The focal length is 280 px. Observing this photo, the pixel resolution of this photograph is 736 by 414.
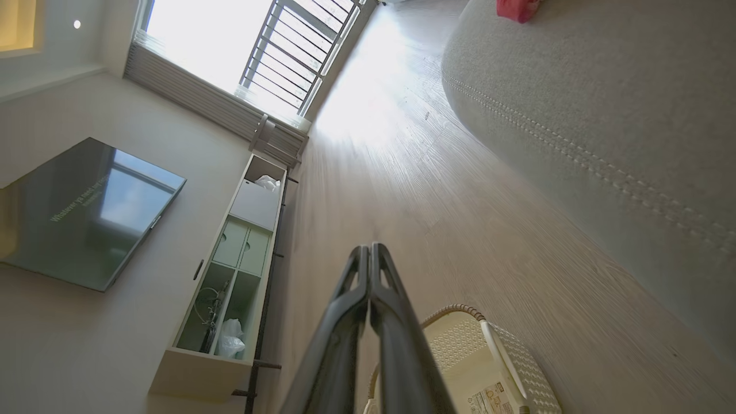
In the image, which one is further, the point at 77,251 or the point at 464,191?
the point at 77,251

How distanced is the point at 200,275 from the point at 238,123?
2.237m

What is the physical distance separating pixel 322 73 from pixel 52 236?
280.8 cm

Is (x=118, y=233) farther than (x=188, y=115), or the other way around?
(x=188, y=115)

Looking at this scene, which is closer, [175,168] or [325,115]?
[175,168]

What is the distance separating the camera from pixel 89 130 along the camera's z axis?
6.978 feet

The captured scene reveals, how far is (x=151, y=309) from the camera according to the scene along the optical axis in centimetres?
147.2

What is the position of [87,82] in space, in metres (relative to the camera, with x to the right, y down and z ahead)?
(-2.601, -1.162, 2.517)

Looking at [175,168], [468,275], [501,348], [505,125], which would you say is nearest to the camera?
[505,125]

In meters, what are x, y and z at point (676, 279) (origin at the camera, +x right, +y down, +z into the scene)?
(0.169, 0.040, 0.149)

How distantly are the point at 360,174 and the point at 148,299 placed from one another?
1.317 meters

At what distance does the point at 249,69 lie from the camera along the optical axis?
320.7 cm

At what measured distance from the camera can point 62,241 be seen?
1402 millimetres

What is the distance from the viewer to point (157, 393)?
3.992ft

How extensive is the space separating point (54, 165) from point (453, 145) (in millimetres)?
2344

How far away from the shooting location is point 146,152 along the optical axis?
229.2 cm

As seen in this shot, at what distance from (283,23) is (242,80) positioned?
778mm

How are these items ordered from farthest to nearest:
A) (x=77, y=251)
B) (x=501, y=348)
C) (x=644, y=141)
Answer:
(x=77, y=251) > (x=501, y=348) > (x=644, y=141)

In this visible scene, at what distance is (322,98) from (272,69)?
0.647 meters

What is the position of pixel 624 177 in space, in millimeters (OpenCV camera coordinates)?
(145, -17, 157)

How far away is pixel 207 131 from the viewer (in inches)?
117.94

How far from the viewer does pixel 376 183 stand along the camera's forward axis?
125.0 cm

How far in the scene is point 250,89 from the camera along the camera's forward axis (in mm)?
3310
